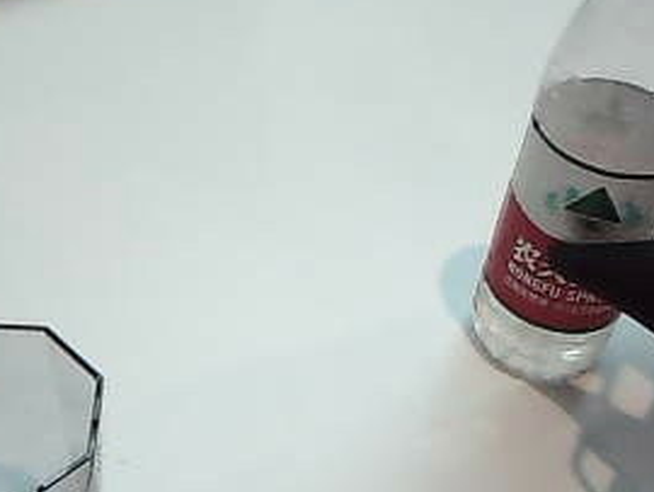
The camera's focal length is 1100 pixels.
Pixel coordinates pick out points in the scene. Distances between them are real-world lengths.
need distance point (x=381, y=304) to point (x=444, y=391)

Around 59mm.

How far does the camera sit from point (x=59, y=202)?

Around 575mm.

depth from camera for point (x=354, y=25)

Around 732mm.

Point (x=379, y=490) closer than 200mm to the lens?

No.

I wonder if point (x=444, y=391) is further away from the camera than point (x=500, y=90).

No.

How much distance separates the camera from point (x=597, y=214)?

Around 445mm.

